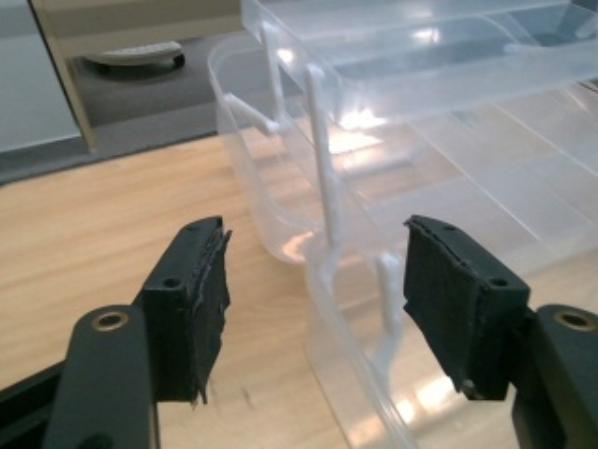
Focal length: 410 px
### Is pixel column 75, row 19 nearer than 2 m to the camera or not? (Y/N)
Y

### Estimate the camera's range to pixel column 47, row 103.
It's about 1.22 m away.

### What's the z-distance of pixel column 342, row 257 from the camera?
I'd estimate 0.23 m.

